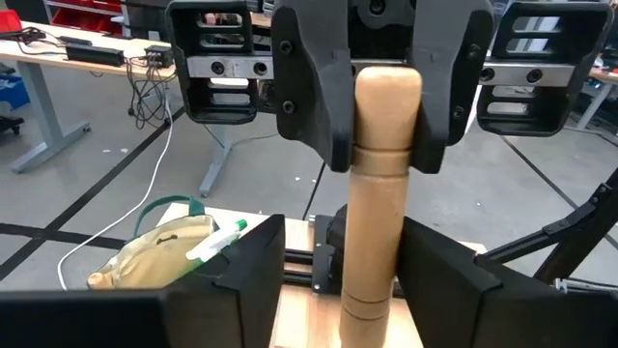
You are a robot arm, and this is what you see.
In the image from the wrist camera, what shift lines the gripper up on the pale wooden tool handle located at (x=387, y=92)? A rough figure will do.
Shift 0 inches to the right and 2 inches up.
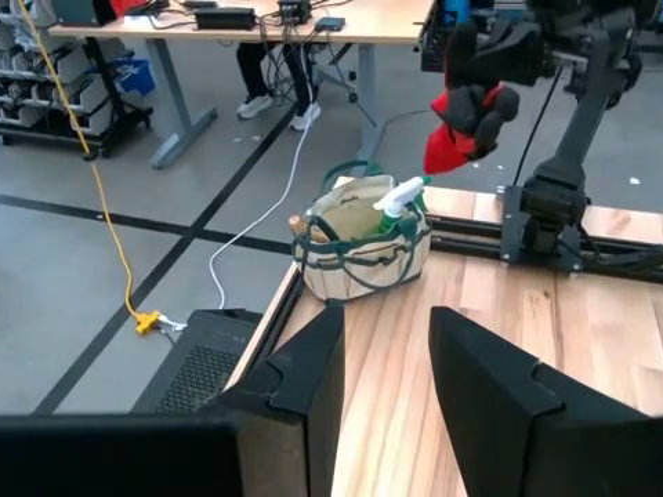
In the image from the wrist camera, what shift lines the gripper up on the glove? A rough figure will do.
Shift 4 inches to the right and 2 inches up.
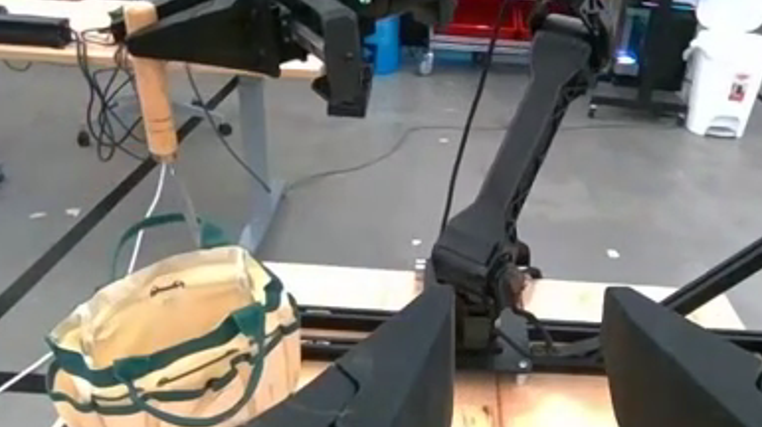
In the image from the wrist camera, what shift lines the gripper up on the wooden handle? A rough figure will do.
Shift 8 inches to the left and 1 inch up.
